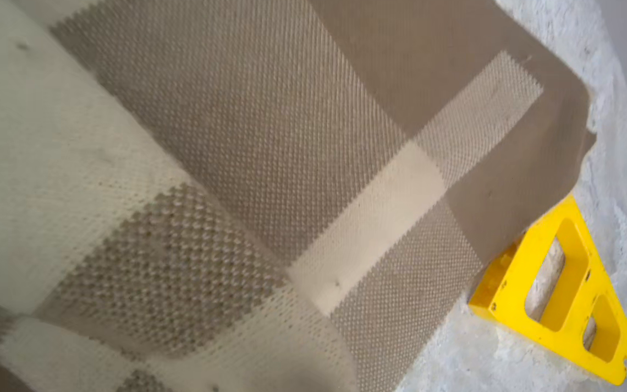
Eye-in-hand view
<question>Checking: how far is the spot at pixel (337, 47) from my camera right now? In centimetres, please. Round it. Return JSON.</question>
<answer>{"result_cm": 16}</answer>
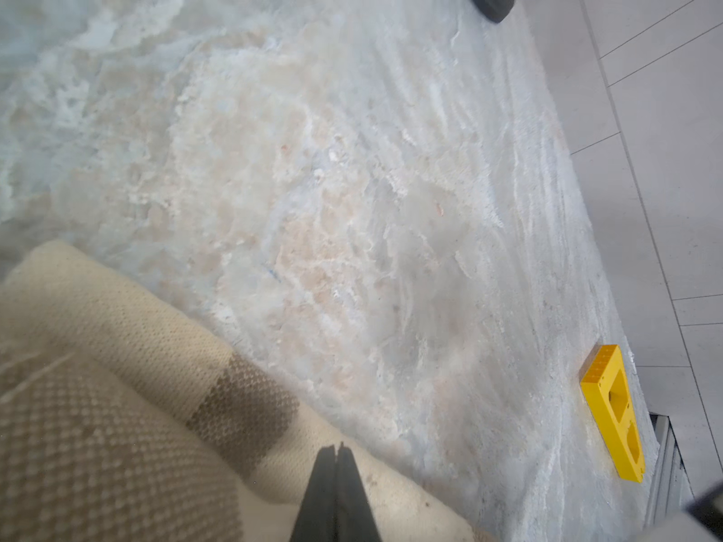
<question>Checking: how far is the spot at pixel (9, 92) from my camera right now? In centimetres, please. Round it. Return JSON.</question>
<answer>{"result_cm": 9}</answer>
